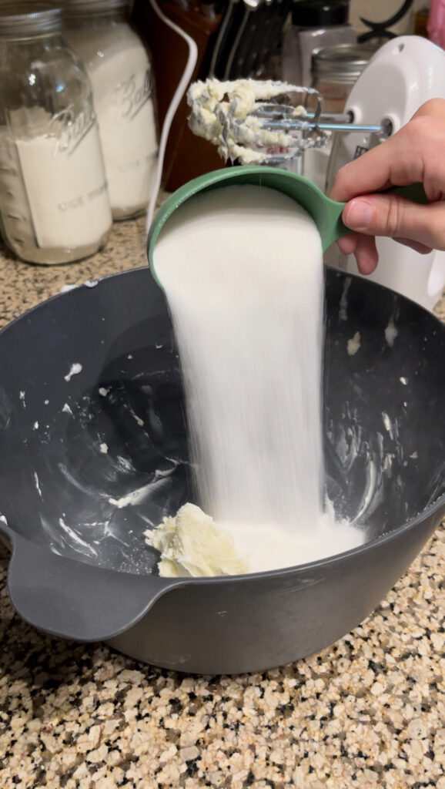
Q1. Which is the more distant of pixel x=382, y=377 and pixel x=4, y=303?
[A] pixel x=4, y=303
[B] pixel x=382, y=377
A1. A

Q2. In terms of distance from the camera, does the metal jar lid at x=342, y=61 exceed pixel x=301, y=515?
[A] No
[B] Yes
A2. B

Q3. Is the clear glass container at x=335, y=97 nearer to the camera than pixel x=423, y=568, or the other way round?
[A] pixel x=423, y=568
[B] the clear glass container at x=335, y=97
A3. A

